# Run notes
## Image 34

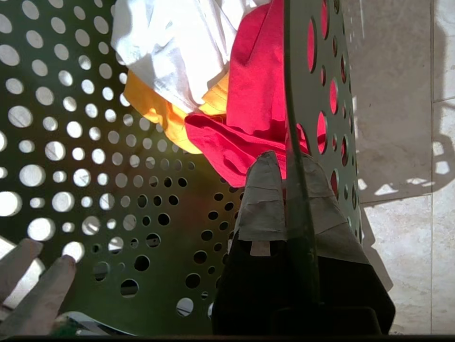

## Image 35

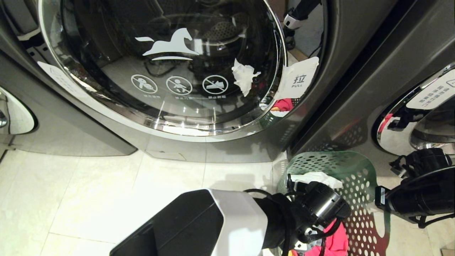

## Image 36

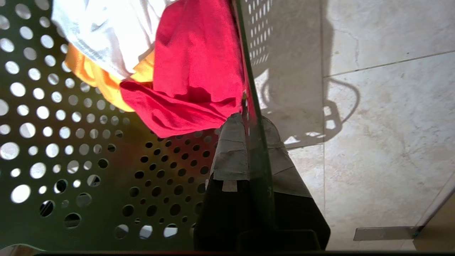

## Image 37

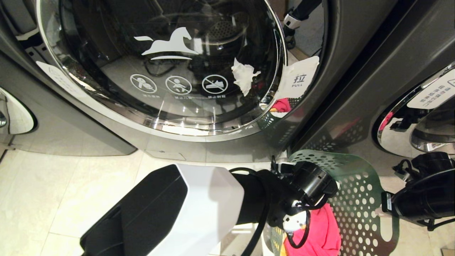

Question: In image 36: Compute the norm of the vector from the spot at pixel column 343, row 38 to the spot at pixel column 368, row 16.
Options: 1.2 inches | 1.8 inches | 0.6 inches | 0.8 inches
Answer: 1.8 inches

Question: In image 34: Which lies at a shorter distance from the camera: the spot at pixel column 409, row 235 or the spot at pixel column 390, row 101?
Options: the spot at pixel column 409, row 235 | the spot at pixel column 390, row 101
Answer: the spot at pixel column 390, row 101

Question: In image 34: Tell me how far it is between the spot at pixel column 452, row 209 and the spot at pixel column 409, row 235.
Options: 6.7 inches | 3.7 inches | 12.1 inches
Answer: 3.7 inches

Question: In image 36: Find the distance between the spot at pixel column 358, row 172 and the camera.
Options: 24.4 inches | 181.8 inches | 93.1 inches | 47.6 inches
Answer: 24.4 inches

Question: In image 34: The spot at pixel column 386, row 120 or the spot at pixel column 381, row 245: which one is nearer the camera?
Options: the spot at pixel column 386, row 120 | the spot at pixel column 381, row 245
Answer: the spot at pixel column 386, row 120

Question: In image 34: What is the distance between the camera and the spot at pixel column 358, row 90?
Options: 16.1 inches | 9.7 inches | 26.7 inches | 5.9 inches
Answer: 16.1 inches

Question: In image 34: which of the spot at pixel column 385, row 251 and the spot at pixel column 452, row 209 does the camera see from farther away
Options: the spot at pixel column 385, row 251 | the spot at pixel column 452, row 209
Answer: the spot at pixel column 385, row 251

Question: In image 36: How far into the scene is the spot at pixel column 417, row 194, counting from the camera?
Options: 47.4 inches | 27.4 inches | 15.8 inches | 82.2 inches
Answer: 27.4 inches

